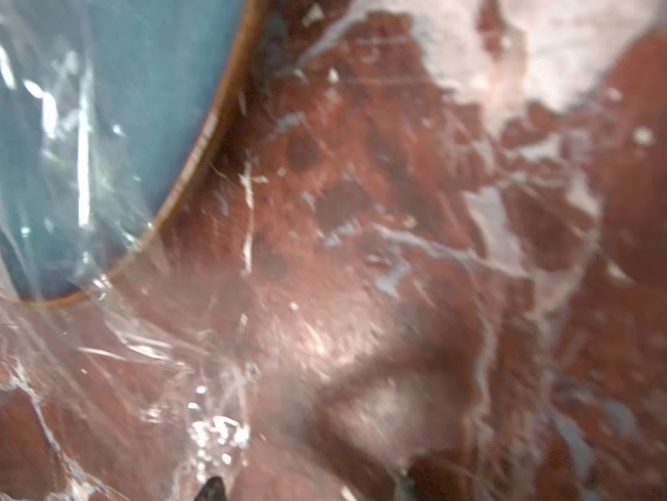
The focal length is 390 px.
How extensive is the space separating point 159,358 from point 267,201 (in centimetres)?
7.1

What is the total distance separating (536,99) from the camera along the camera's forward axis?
7.5cm

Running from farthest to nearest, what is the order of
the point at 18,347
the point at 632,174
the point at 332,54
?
the point at 18,347 → the point at 332,54 → the point at 632,174

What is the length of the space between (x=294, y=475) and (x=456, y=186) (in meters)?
0.086

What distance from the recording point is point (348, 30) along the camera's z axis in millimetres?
89

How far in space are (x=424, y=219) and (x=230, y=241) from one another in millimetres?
56

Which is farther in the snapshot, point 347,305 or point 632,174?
point 347,305

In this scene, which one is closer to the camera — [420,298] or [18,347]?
[420,298]

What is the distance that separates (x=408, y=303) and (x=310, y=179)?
0.120 ft

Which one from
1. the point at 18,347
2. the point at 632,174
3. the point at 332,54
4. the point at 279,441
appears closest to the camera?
the point at 632,174

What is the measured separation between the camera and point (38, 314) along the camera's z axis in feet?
0.565

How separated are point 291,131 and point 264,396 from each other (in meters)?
0.070

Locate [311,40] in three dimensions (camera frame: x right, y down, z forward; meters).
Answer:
(-0.006, -0.045, 0.093)

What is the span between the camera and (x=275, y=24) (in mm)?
97

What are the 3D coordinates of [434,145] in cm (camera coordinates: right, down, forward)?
(2.0, -2.0, 8.3)

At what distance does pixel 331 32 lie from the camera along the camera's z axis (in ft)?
0.298

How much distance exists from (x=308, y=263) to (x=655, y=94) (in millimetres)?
72

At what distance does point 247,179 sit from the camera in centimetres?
10.6

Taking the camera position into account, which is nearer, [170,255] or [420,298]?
[420,298]

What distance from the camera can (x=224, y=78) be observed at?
74 mm

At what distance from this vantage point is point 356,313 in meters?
0.096

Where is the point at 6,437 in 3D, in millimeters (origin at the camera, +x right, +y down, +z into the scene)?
(-191, 102, 209)

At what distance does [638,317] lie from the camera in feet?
0.233
